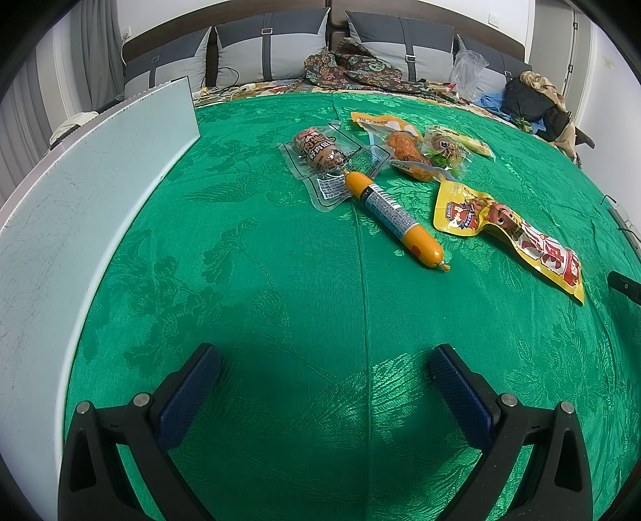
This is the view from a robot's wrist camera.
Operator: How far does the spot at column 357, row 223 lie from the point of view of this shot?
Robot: 16.7 centimetres.
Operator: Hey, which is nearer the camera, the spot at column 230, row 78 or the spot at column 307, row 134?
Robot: The spot at column 307, row 134.
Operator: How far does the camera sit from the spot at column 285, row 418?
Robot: 9.6 centimetres.
